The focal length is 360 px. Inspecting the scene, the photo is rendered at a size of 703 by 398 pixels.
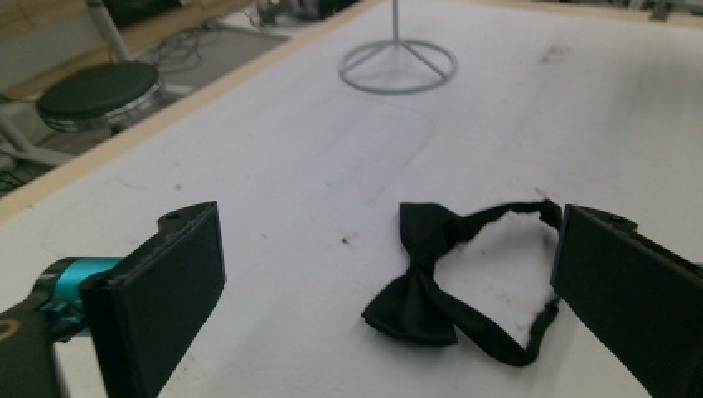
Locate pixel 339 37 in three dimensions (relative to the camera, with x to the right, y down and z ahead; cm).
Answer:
(-1.6, -22.2, 49.7)

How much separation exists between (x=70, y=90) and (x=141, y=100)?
0.20 m

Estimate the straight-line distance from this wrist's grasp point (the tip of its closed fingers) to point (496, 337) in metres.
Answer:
0.11

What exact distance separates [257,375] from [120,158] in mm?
257

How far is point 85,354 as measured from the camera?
0.20 m

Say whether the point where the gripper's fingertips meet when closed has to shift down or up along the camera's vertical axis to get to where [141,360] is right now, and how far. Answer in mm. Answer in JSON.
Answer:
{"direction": "down", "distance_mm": 19}

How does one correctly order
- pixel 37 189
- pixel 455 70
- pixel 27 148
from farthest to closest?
pixel 27 148
pixel 455 70
pixel 37 189

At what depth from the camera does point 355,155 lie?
12.08 inches

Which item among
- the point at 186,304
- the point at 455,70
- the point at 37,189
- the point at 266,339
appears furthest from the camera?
the point at 455,70

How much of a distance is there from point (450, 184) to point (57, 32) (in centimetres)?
185.6

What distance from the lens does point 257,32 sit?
2.32 meters

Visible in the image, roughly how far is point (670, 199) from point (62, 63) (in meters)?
2.00

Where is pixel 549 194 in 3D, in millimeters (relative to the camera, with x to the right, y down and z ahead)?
(143, -2, 256)

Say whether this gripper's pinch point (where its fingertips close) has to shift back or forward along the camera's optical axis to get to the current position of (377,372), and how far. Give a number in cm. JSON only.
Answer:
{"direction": "forward", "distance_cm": 6.7}

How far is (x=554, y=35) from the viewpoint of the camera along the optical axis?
17.81 inches

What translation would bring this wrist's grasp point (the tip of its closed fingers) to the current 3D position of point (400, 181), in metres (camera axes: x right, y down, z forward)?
(0.028, -0.019, 0.166)

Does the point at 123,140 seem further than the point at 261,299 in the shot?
Yes

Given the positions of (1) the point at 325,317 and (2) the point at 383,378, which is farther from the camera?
(1) the point at 325,317

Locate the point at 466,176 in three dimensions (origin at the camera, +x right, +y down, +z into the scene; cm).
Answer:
(9.0, -1.6, 27.7)

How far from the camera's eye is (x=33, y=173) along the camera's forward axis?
4.284ft

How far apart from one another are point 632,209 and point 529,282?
0.10 m

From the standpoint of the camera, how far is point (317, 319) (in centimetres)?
20.2

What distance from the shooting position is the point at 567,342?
18.2cm

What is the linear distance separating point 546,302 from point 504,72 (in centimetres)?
28.3

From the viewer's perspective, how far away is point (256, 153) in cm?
31.9

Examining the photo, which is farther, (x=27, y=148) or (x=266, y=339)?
(x=27, y=148)

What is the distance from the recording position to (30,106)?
5.789ft
